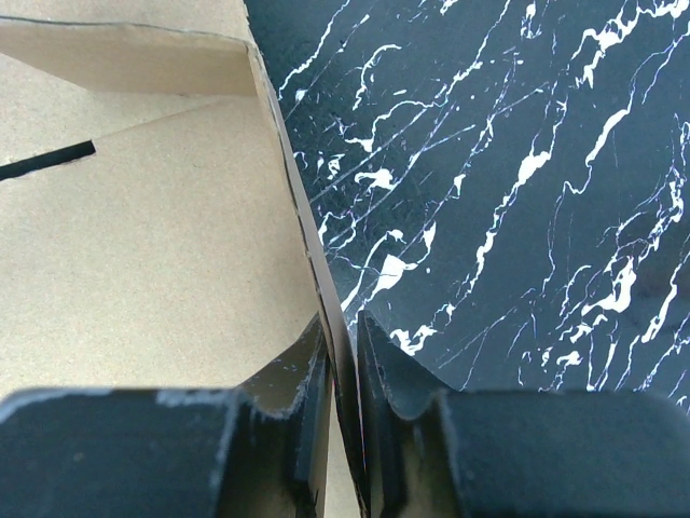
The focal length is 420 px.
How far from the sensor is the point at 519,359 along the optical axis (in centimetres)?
26.9

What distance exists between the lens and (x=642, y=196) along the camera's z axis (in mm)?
292

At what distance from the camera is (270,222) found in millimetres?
163

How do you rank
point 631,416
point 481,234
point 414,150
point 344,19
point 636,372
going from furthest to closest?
point 636,372, point 481,234, point 414,150, point 344,19, point 631,416

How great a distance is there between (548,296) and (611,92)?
5.36 inches

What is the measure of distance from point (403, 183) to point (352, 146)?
0.034 m

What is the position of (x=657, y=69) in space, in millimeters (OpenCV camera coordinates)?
(206, -130, 279)

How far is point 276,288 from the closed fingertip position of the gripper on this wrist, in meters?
0.033

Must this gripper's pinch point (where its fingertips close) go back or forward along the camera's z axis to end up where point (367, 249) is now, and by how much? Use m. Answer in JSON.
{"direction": "forward", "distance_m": 0.066}

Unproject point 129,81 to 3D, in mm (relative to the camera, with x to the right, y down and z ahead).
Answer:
(-74, -62, 142)

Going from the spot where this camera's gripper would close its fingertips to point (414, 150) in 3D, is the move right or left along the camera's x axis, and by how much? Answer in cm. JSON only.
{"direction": "right", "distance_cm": 3.5}

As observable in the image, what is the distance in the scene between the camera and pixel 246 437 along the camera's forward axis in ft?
0.142

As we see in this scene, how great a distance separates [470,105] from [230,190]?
0.468 feet

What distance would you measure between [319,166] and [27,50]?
0.370 ft

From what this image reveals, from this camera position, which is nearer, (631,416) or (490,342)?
(631,416)

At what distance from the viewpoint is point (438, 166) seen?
0.737 feet

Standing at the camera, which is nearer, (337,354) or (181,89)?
(337,354)

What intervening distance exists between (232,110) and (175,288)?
69mm

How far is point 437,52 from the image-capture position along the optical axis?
215 millimetres

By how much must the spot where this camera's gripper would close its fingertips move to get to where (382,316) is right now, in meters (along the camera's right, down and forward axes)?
(0.019, 0.009, 0.075)

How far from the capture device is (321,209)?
20.3cm

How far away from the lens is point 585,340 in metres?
0.291

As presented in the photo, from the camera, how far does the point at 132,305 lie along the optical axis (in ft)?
0.495

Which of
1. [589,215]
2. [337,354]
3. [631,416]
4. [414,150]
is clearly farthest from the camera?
[589,215]

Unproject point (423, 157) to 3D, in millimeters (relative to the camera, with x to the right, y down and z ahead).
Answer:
(39, -56, 220)

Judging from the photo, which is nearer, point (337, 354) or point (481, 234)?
point (337, 354)

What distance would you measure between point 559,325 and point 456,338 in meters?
0.083
